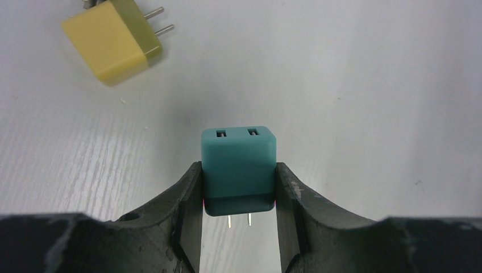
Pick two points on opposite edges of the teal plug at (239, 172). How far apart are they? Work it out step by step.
Physical size ~ 4.8 cm
Opposite edges: (239, 127), (239, 214)
Size in pixels = 214 - 127 = 87 px
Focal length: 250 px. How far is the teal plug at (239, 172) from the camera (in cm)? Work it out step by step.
Depth = focal length * physical size / size in pixels = 250 * 4.8 / 87 = 13.8 cm
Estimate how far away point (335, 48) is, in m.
0.233
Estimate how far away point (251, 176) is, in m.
0.130
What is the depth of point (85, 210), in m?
0.164
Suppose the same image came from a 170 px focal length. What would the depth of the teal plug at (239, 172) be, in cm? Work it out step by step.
Depth = focal length * physical size / size in pixels = 170 * 4.8 / 87 = 9.4 cm
